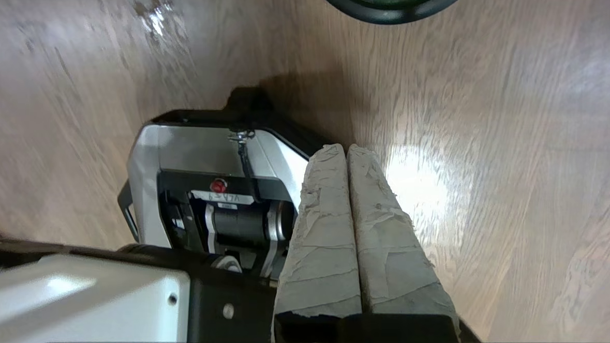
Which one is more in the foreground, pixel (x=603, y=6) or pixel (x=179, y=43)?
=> pixel (x=603, y=6)
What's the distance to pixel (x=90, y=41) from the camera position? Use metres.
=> 0.850
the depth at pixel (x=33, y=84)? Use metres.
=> 0.967
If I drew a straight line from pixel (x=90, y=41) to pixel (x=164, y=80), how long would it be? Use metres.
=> 0.209
